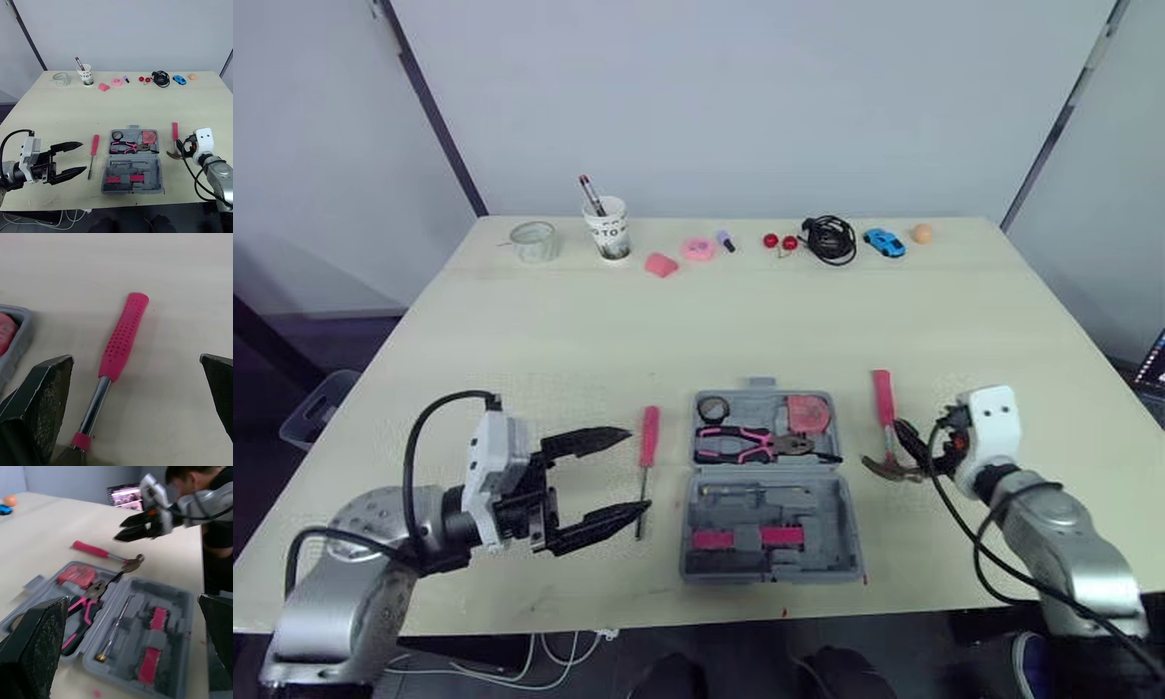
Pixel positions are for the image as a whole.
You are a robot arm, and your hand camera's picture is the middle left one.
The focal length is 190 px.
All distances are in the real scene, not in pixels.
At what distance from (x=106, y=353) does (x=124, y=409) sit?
4.8 cm

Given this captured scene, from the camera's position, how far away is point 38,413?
6.1cm

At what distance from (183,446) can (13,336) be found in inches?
6.16

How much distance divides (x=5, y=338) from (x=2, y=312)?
0.038 m

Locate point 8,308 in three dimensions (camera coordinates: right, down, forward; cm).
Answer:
(-10.3, -3.9, 18.1)

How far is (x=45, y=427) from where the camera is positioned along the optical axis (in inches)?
2.57

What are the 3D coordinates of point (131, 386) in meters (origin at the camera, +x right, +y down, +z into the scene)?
(0.011, 0.029, 0.149)

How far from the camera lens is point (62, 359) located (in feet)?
0.288

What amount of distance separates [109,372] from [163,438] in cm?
6.1

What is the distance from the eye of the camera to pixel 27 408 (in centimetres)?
5.6

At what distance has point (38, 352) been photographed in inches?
6.59

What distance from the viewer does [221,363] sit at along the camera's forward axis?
0.081 m

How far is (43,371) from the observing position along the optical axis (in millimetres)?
68

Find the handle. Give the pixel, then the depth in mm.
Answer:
(123, 337), 169 mm

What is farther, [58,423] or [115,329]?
[115,329]

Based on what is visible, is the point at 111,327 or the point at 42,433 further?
the point at 111,327

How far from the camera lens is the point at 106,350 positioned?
164 millimetres

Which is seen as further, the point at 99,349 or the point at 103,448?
the point at 99,349
